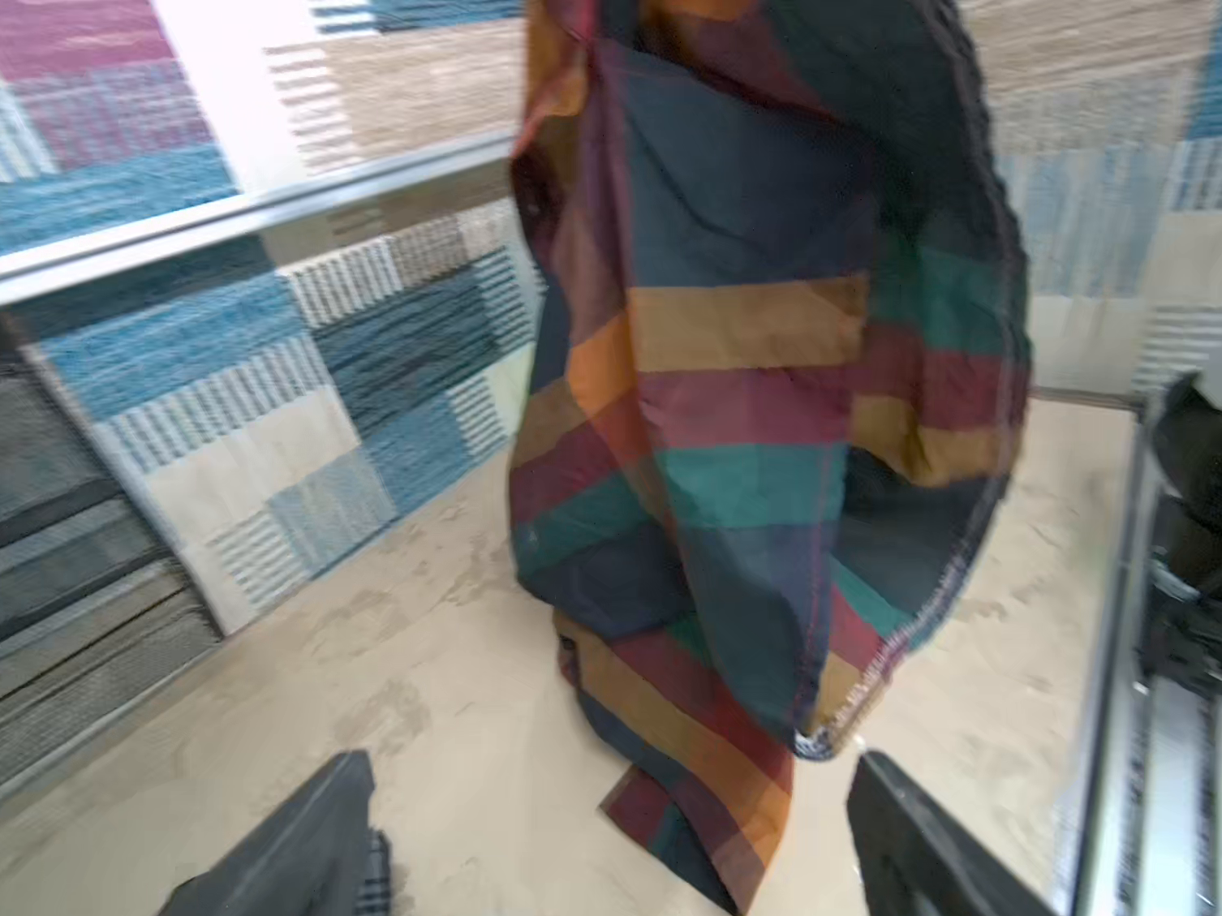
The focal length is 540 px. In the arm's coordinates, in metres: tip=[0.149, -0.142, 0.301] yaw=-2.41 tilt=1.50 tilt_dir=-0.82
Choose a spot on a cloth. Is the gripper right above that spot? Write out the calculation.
Cloth: pixel (764, 454)
Going straight down, the gripper lands: below the image
Error right in the image ≈ 0.064 m
Error up in the image ≈ 0.149 m
Image right, in the arm's axes = (cos(yaw), sin(yaw)) = (cos(-2.41), sin(-2.41)) = (-0.744, -0.668)
Image up, in the arm's axes = (-sin(yaw), cos(yaw)) = (0.668, -0.744)
Move = error right × image right + error up × image up = 0.064 × (-0.744, -0.668) + 0.149 × (0.668, -0.744) = (0.052, -0.154) m
Goal = tip + move = (0.149, -0.142) + (0.052, -0.154) = (0.201, -0.296) m
Distance to move = √(0.052² + (-0.154)²) = 0.163 m
Lined up (within 0.02 m)? 0.163 ≥ 0.02, so no
